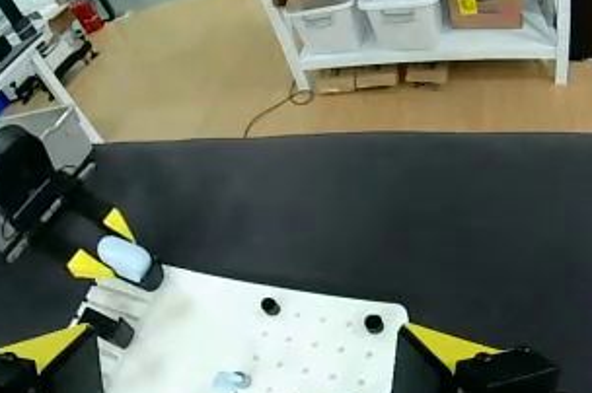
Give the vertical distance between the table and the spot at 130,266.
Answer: 50 mm
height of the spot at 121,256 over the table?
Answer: 55 mm
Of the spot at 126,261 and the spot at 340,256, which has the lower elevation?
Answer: The spot at 340,256
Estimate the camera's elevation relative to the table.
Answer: 271 mm
